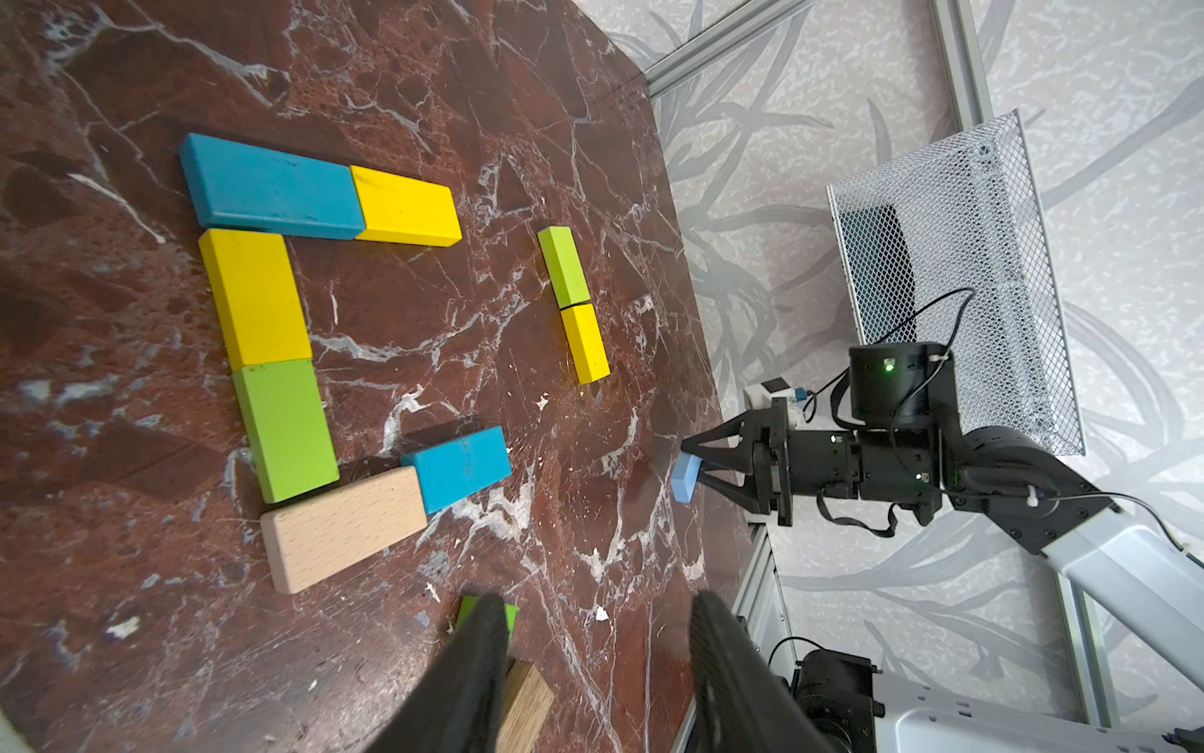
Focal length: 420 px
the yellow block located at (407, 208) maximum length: 5.5 cm
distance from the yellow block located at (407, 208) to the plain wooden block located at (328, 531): 15.6 cm
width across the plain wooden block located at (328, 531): 3.0 cm
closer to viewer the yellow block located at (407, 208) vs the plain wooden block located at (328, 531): The plain wooden block
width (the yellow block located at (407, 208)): 3.5 cm
